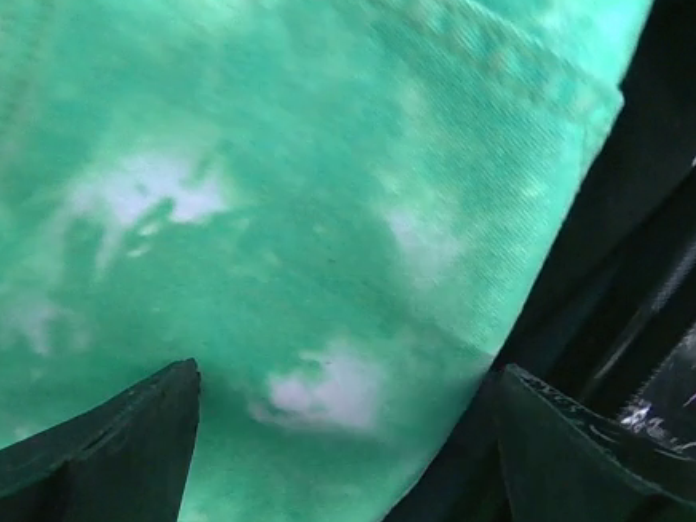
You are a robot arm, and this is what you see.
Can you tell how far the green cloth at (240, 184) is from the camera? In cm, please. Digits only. 13.1
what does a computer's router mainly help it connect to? a network or the internet
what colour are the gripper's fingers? they're black or very dark grey.
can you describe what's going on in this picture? it's a close-up of a gripper's two dark fingers over a green, tie-dye-looking piece of fabric with pale patches, with dark material to the right.
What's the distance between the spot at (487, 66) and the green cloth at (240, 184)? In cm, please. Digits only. 5.4
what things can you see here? there's a blotchy piece of fabric with stitching, two dark gripper fingers, and some shiny black material at the side.
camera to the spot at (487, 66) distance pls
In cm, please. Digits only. 11.6
